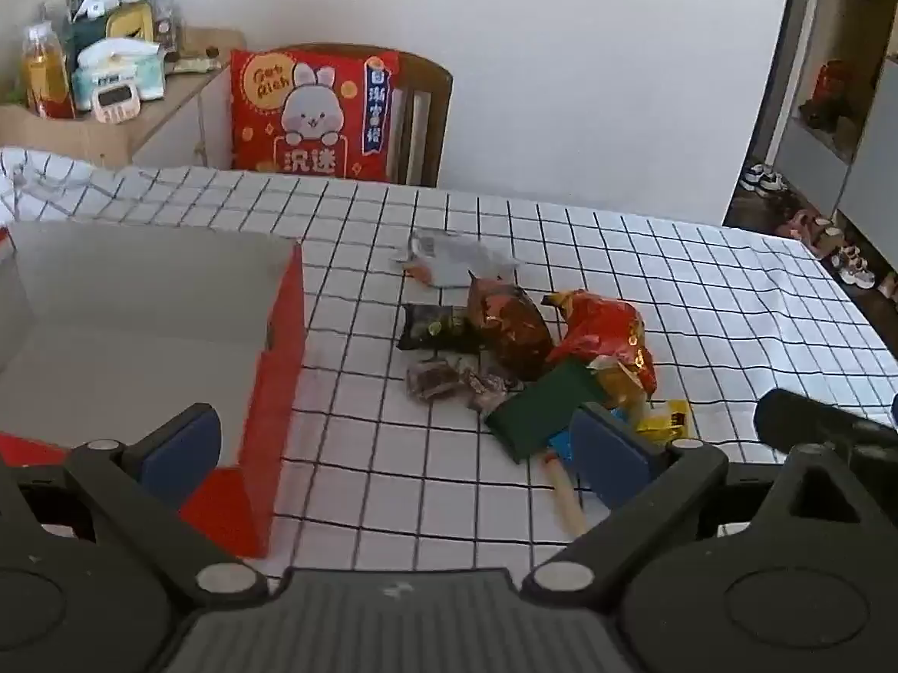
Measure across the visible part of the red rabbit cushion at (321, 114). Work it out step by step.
Real size ≈ 34.2 cm
Endpoints: (231, 113), (389, 116)
Size in the image = √((389 − 231)² + (116 − 113)²) = 158 px
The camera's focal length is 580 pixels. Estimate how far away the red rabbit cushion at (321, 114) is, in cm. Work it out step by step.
Distance from the camera = focal length × real size ÷ size in the image = 580 × 34.2 ÷ 158 = 125.5 cm
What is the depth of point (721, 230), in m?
0.715
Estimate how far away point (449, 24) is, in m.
1.201
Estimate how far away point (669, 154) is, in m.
1.336
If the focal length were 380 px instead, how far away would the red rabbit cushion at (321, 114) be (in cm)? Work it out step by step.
Distance from the camera = focal length × real size ÷ size in the image = 380 × 34.2 ÷ 158 = 82.3 cm
